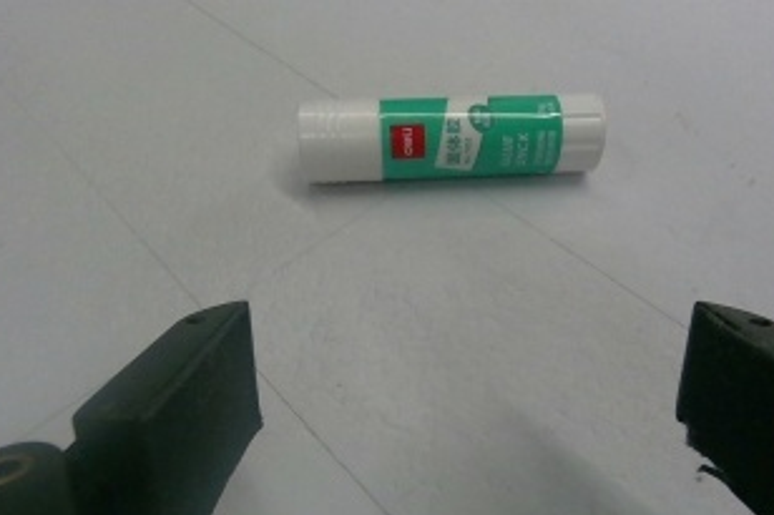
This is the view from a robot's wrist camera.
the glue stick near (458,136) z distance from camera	16.8cm
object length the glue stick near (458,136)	9.5cm
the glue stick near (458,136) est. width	2.4cm
